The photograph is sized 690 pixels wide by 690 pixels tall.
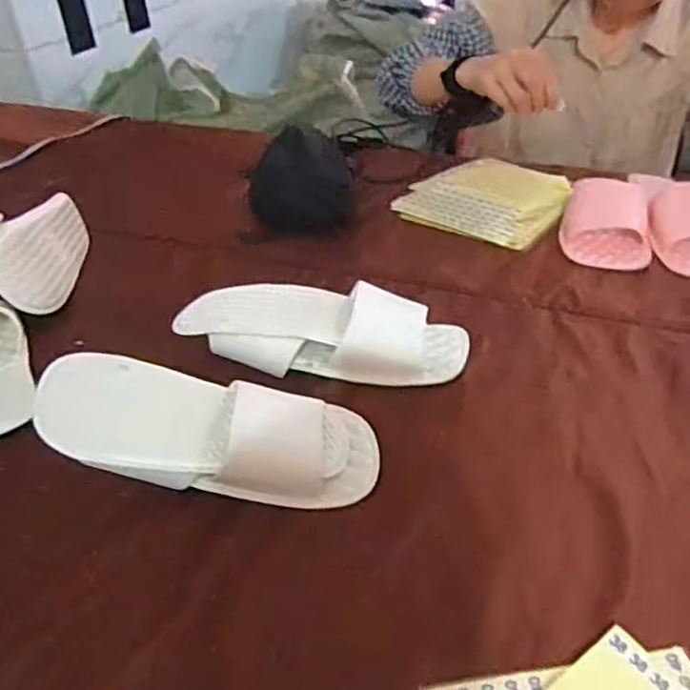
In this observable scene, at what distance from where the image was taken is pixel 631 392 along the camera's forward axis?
595mm

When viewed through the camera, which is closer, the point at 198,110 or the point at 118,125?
the point at 118,125

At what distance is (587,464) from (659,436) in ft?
0.240

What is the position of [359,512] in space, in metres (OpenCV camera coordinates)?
(0.011, 0.125, 0.510)

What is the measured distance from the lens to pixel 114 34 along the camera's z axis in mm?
2034

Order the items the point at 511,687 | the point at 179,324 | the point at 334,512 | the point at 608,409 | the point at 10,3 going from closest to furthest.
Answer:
1. the point at 511,687
2. the point at 334,512
3. the point at 608,409
4. the point at 179,324
5. the point at 10,3

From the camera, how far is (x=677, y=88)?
105.6cm

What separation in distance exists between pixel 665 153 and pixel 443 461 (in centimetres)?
88.1

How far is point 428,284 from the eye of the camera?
758mm

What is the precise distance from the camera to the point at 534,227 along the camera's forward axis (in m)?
0.857

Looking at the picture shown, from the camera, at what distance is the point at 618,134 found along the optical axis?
110.6 cm

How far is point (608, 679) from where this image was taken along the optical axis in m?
0.392

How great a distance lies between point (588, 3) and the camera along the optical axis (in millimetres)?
1057

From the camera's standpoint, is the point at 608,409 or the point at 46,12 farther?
the point at 46,12

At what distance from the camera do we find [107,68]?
6.704ft

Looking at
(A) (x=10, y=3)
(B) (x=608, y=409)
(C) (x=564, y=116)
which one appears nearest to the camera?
(B) (x=608, y=409)

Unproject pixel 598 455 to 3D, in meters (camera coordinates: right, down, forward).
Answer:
(0.198, 0.086, 0.536)

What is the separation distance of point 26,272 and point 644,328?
2.065 feet

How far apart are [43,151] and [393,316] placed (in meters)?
0.815

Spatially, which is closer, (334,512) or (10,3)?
(334,512)

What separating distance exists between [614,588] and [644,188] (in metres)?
0.547

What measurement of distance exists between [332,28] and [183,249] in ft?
6.830

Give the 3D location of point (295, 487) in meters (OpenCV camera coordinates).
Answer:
(-0.036, 0.105, 0.505)
